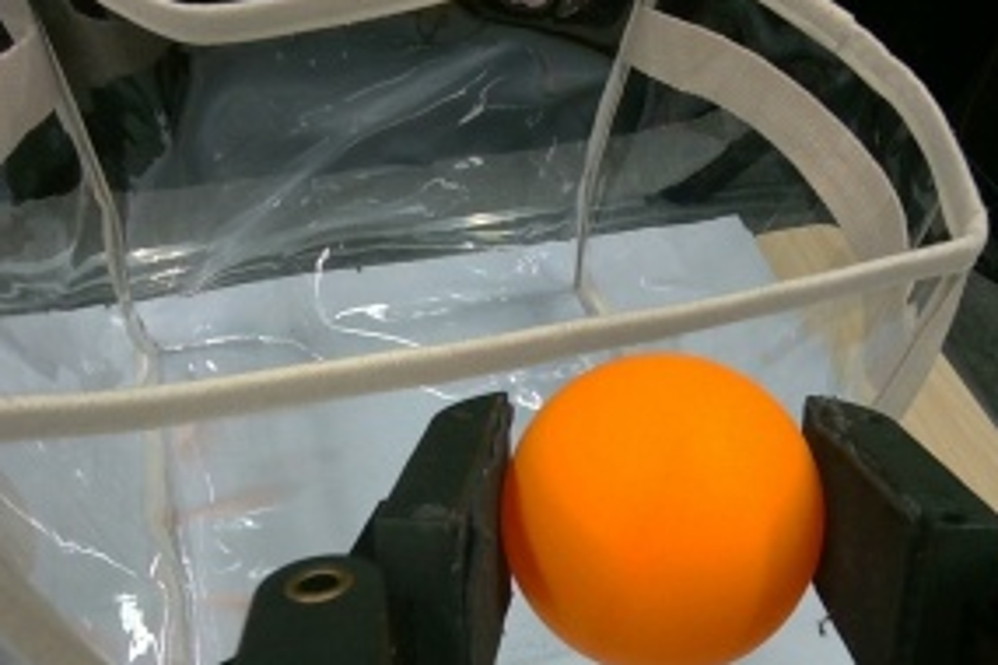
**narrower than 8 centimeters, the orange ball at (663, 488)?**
Yes.

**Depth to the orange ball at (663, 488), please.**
About 8.6 centimeters.

